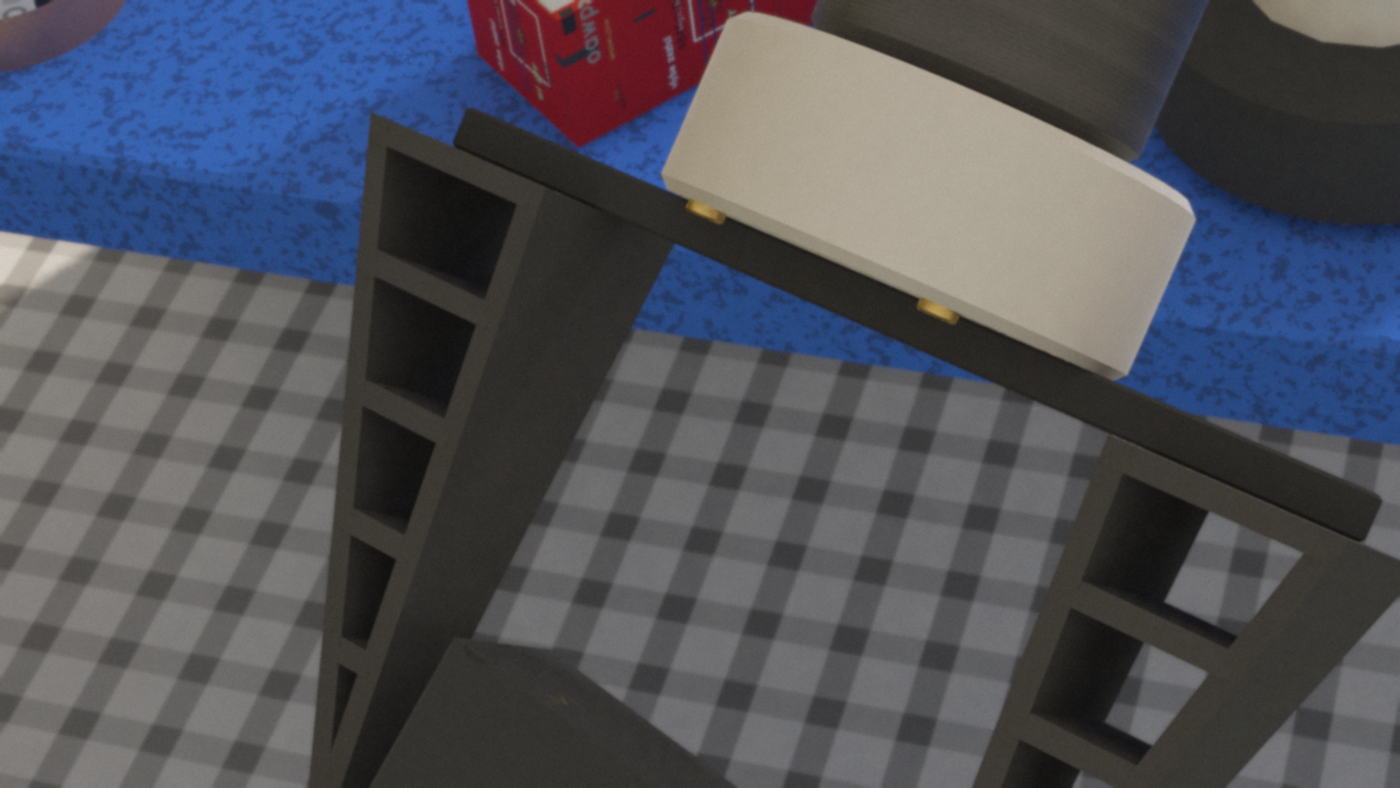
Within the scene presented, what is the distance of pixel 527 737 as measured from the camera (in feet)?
1.122

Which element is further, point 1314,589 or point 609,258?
point 609,258

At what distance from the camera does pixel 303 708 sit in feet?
4.997

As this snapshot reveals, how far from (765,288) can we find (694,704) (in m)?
0.947

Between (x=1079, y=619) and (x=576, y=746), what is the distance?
0.067 m

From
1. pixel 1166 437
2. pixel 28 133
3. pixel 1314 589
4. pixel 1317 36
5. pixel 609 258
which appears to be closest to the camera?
pixel 1314 589

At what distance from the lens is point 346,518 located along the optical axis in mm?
362

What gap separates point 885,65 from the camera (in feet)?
1.024

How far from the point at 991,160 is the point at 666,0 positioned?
0.920 feet

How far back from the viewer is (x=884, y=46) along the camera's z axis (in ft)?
1.064

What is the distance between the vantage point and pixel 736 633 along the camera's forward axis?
152.8cm

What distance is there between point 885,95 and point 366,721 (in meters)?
0.113

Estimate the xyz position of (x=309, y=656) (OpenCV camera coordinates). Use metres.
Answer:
(-0.223, 0.150, 1.548)

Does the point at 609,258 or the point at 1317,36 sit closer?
the point at 609,258

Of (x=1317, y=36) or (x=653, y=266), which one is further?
(x=1317, y=36)

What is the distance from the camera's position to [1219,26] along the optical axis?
0.545 m

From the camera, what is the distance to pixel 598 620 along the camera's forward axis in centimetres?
154.5

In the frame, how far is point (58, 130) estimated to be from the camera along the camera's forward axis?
0.615 meters

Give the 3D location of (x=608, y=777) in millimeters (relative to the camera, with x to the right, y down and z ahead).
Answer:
(-11, 48, 336)

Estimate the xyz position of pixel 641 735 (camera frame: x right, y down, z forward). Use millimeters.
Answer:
(-8, 45, 354)

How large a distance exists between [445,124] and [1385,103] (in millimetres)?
205

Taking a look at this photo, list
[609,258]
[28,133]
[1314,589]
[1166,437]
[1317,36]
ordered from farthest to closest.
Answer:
[28,133] > [1317,36] > [609,258] > [1166,437] > [1314,589]

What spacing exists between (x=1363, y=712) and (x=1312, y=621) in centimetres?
118.8
